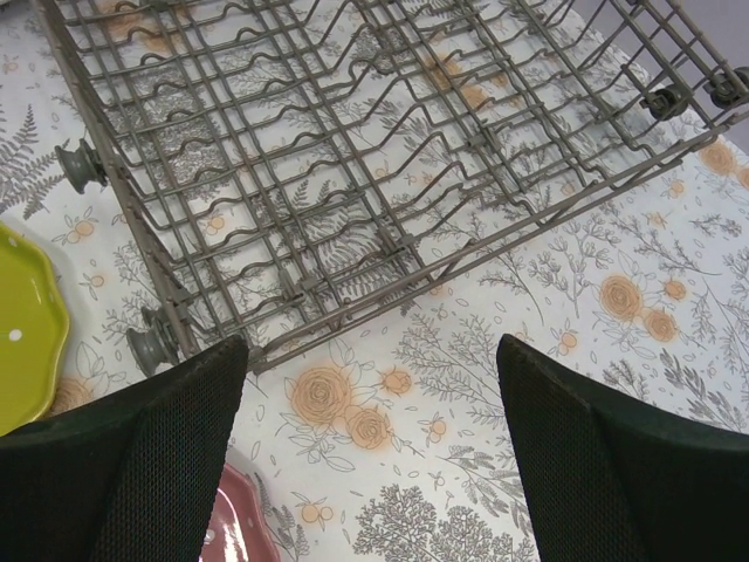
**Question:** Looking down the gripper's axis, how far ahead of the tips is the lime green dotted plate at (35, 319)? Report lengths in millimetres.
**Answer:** 96 mm

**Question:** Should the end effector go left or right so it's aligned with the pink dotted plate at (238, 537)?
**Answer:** Left

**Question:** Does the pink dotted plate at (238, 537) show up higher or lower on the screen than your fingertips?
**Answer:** Lower

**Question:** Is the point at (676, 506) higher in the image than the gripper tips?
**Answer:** No

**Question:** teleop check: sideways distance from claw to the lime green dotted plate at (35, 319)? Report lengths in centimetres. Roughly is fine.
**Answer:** Left: 23 cm

